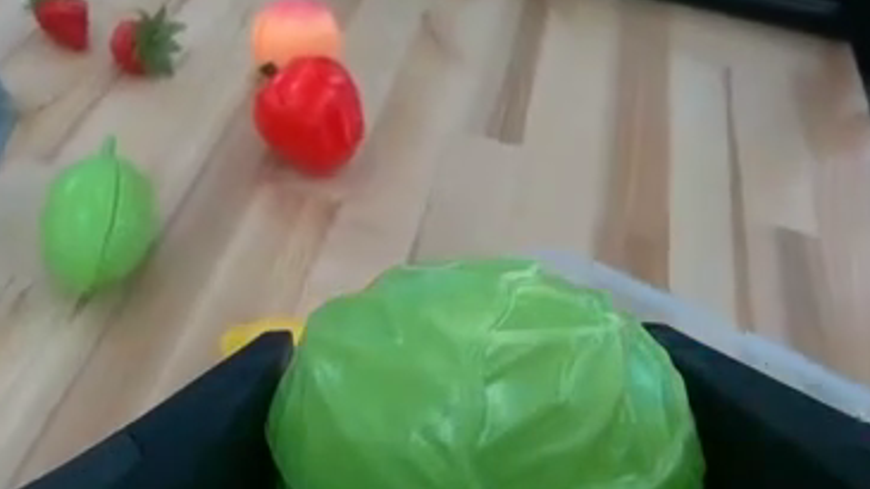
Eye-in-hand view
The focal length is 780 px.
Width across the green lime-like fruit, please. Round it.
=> 6 cm
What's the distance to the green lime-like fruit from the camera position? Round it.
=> 33 cm
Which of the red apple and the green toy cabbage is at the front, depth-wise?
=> the green toy cabbage
